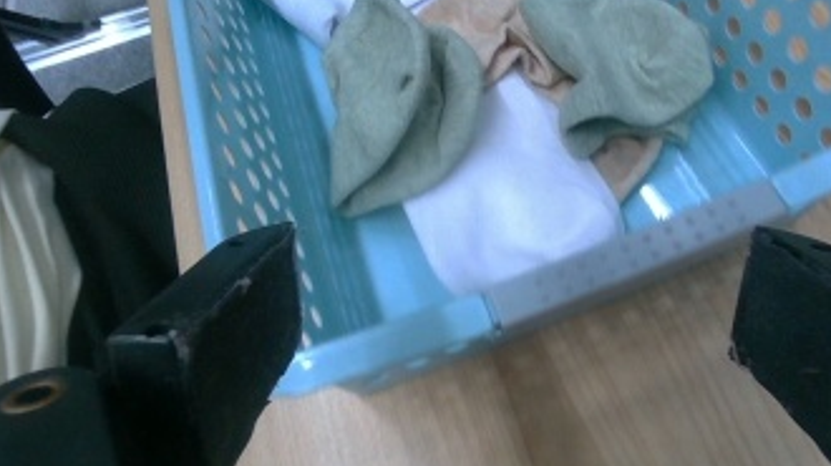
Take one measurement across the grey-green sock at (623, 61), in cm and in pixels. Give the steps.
Physical size ≈ 5.4 cm
Opposite edges: (566, 72), (705, 47)
Size in pixels = √((705 - 566)² + (72 - 47)²) = 141 px
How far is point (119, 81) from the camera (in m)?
1.11
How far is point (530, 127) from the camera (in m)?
0.23
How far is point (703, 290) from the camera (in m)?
0.21
